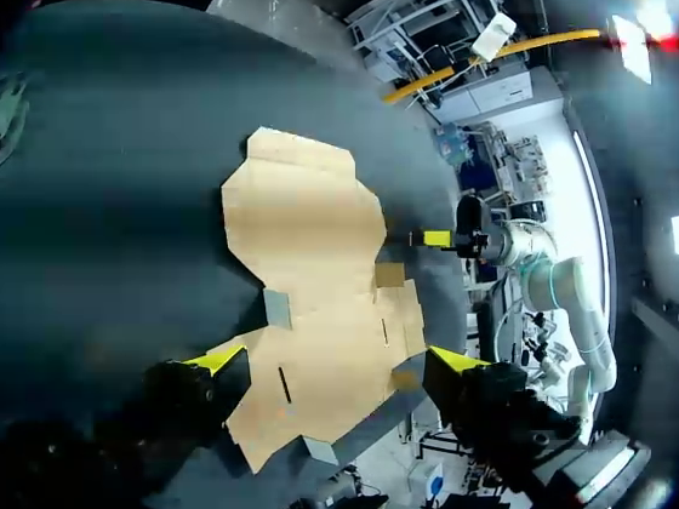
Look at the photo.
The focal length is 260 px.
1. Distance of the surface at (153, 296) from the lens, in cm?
16.7
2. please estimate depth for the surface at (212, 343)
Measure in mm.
198
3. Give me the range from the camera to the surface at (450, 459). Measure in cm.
252.7
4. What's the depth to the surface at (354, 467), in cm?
117.9
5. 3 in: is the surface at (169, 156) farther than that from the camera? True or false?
True
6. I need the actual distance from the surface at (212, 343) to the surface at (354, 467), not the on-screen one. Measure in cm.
159.4
